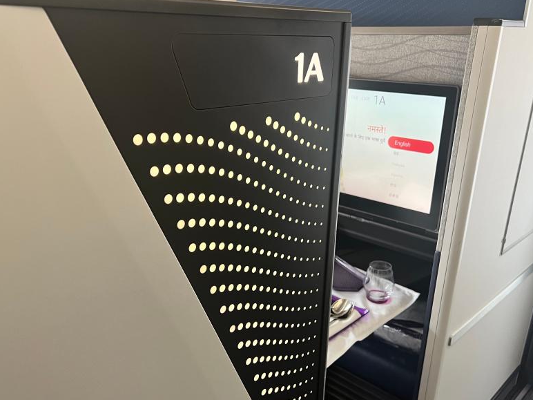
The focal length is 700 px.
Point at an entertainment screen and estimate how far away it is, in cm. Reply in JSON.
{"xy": [396, 149], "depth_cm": 170.5}
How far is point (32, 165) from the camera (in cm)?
75.5
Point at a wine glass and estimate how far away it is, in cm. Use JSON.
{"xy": [379, 282], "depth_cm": 163.1}
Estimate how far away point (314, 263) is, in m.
0.97
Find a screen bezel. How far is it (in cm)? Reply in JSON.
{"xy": [441, 164], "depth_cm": 162.0}
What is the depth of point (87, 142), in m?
0.77
